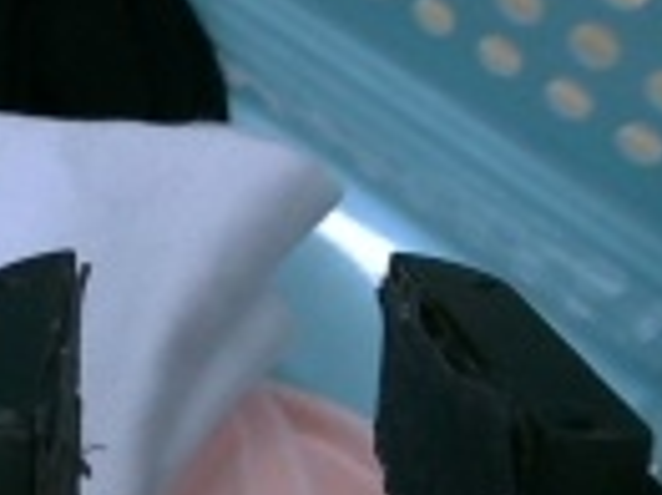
From where this photo was taken, how far away is the spot at pixel (573,426)? Approximately 77mm.
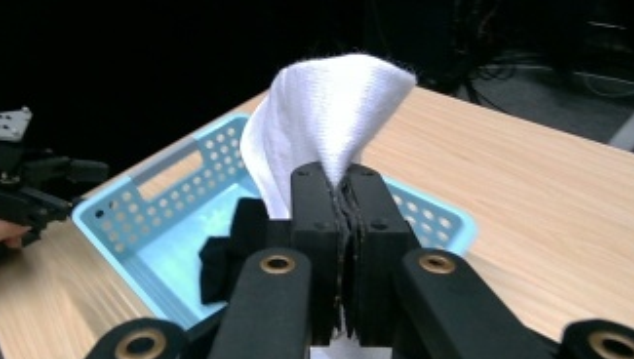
From where this photo was taken, how far away is the white cloth at (322,118)? Approximately 115mm.
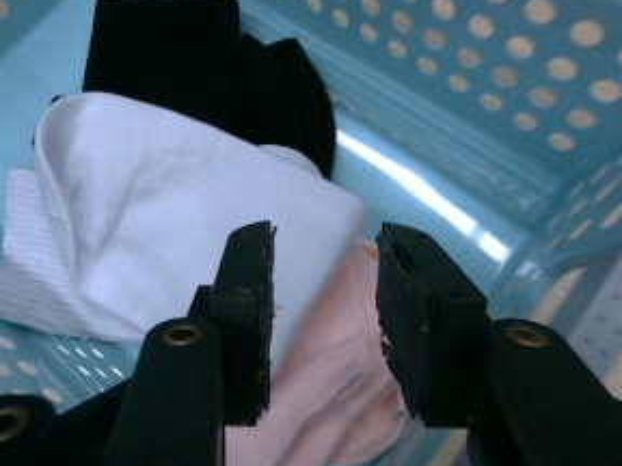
From where this photo was taken, how far away is the blue basket at (571,134)? Approximately 175mm.
